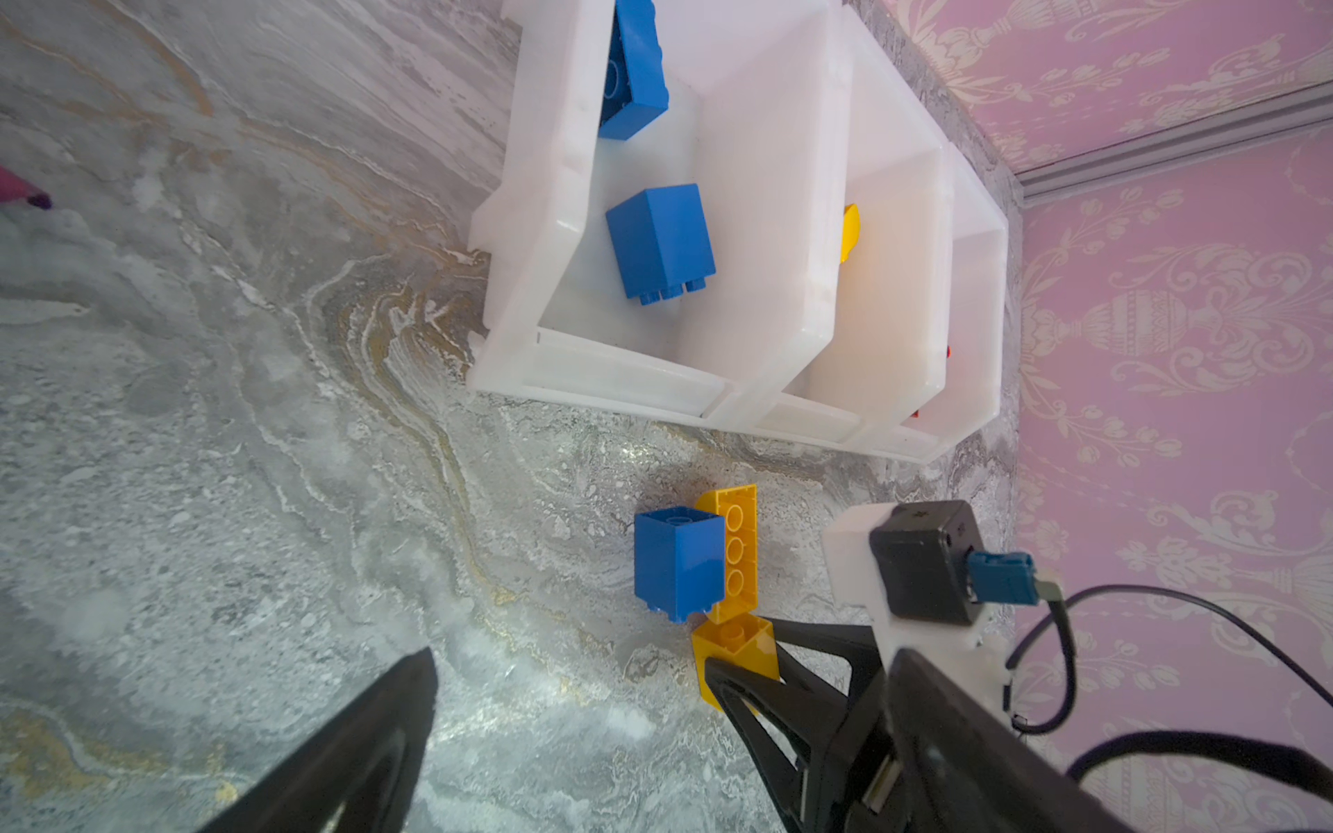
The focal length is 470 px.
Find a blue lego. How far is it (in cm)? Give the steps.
Position in the image: (677, 536)
Edges: (635, 564), (724, 564)
Apparent size = 724 - 635 = 89 px
Actual size ≈ 4.3 cm
Distance from the camera = focal length · actual size / apparent size = 470 · 4.3 / 89 = 22.7 cm
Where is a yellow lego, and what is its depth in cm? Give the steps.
Position in the image: (733, 505)
Edges: (725, 489), (739, 613)
Apparent size = √((739 - 725)² + (613 - 489)²) = 125 px
Actual size ≈ 6.3 cm
Distance from the camera = focal length · actual size / apparent size = 470 · 6.3 / 125 = 23.7 cm
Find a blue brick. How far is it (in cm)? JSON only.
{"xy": [636, 96], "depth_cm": 19.1}
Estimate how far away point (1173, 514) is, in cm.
58.1
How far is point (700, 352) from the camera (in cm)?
23.1
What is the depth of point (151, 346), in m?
0.128
